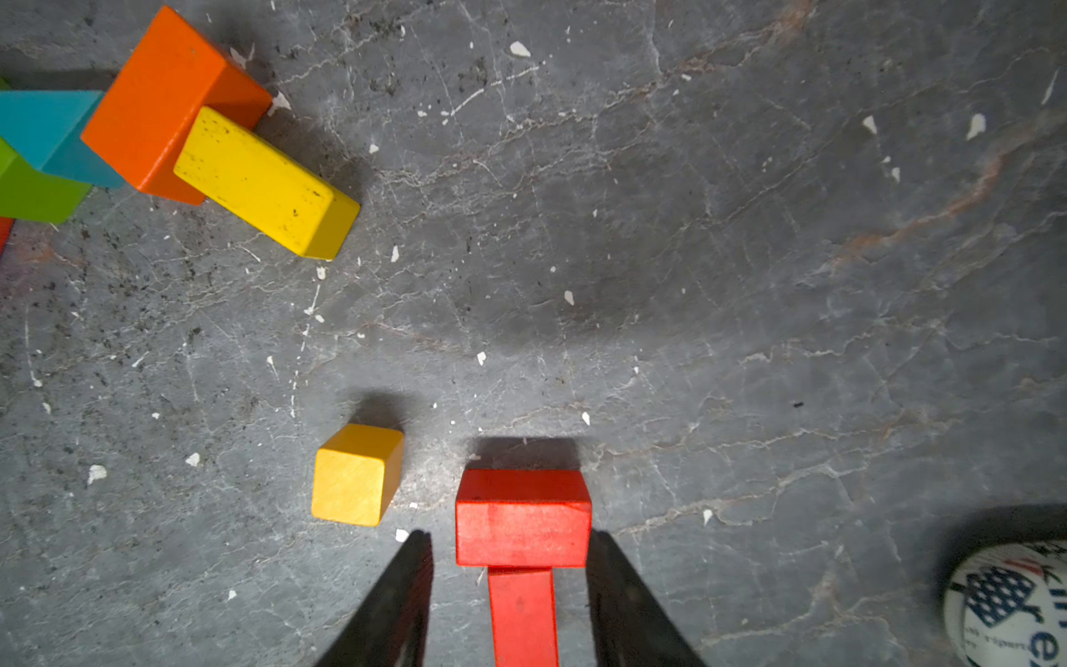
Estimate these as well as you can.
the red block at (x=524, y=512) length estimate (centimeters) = 5.9
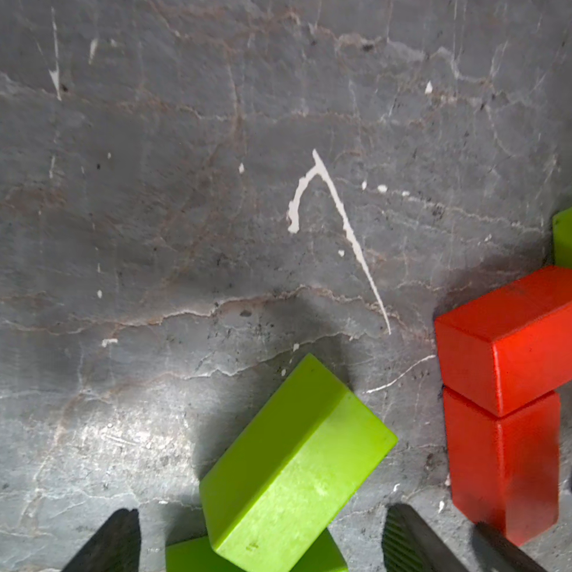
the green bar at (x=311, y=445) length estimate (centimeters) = 6.0
